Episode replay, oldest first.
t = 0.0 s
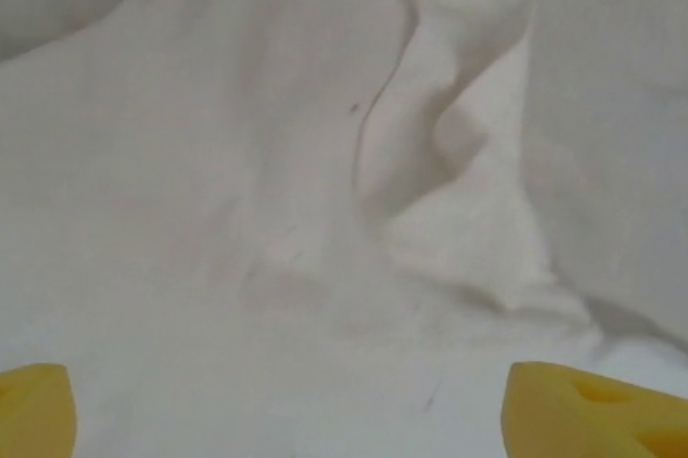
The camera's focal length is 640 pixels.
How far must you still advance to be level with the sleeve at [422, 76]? About 14.8 cm, forward only.
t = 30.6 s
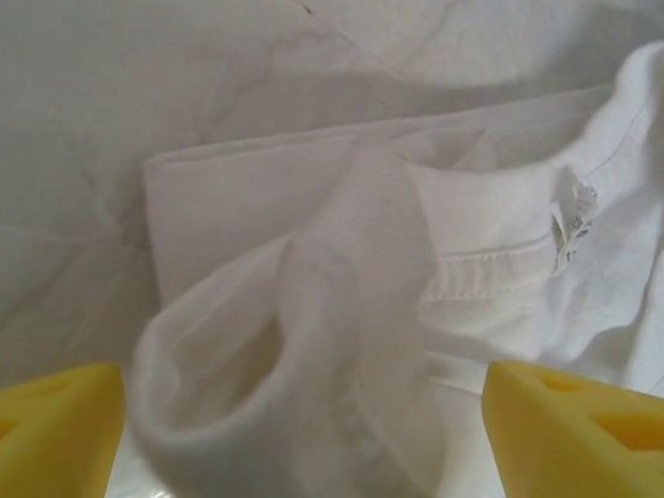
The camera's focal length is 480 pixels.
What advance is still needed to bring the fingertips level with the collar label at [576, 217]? 5.3 cm or so.
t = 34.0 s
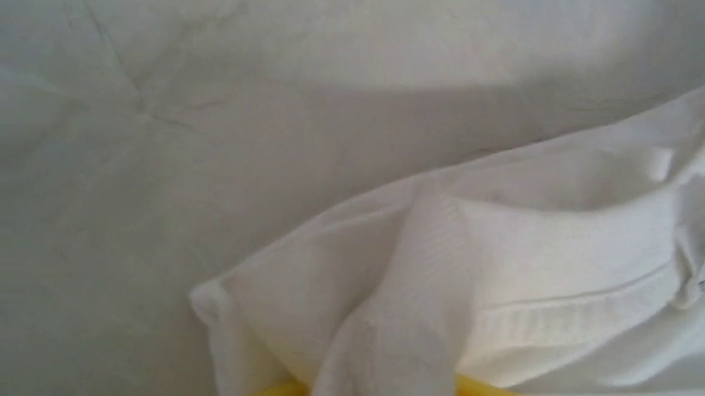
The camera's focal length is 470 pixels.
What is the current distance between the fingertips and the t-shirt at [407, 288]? roughly 2.4 cm
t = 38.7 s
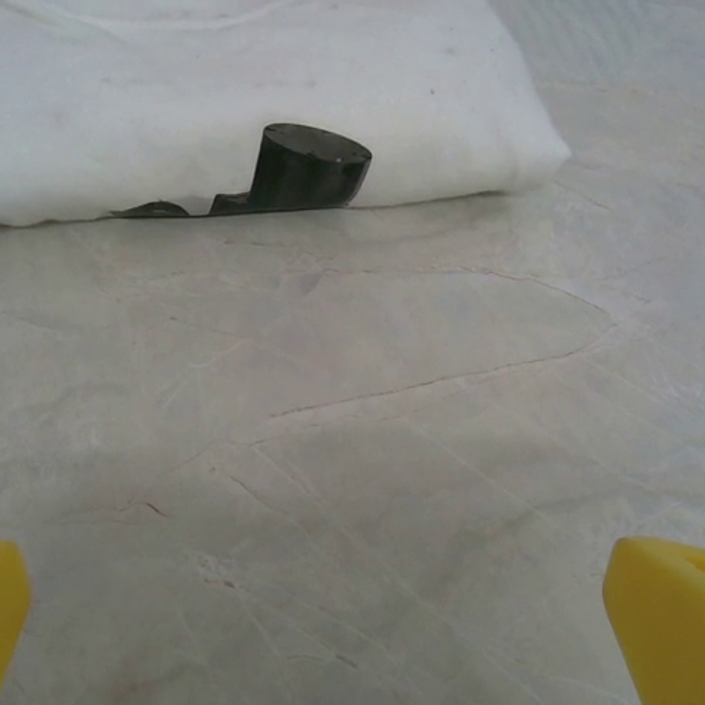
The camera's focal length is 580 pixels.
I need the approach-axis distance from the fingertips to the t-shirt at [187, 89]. Close to 13.6 cm.
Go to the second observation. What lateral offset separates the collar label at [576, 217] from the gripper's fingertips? Approximately 7.8 cm right.
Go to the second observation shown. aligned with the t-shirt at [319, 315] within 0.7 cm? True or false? false
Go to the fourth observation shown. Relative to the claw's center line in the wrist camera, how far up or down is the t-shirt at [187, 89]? Target offset 6.8 cm up.
